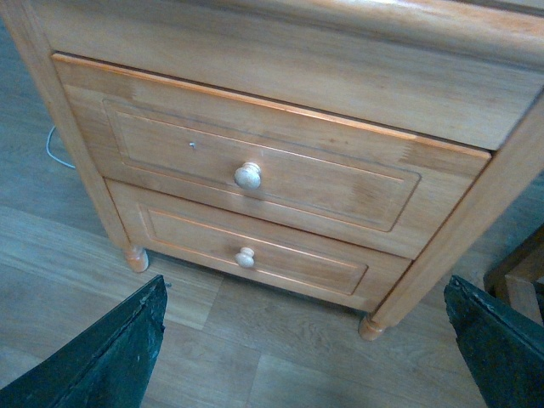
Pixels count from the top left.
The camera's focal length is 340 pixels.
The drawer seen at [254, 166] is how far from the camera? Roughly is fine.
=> Roughly 32 centimeters.
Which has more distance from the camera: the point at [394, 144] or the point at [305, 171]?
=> The point at [305, 171].
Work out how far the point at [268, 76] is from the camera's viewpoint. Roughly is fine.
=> Roughly 25 centimeters.
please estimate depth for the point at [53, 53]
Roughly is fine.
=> Roughly 29 centimeters.
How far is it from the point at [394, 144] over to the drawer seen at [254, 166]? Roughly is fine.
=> Roughly 12 centimeters.
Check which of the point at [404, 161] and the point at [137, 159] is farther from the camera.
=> The point at [137, 159].
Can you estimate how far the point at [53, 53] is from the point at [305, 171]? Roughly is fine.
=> Roughly 24 centimeters.
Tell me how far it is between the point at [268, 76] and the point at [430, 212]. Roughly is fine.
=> Roughly 19 centimeters.
